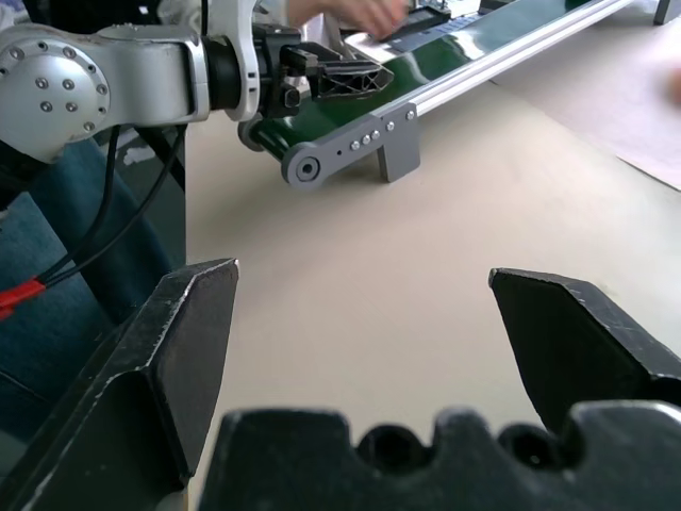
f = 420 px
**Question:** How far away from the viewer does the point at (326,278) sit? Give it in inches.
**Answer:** The camera is 13.4 inches from the point at (326,278).

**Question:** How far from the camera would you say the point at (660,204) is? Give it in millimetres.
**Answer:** The point at (660,204) sits about 320 millimetres away.

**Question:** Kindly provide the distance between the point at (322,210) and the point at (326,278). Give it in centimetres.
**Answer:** Around 8.9 centimetres, point to point.

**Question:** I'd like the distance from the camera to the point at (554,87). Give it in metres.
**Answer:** The camera is 0.481 metres from the point at (554,87).

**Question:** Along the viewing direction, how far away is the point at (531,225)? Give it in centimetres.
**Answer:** Around 33.3 centimetres.

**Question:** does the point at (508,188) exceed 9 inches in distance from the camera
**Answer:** yes

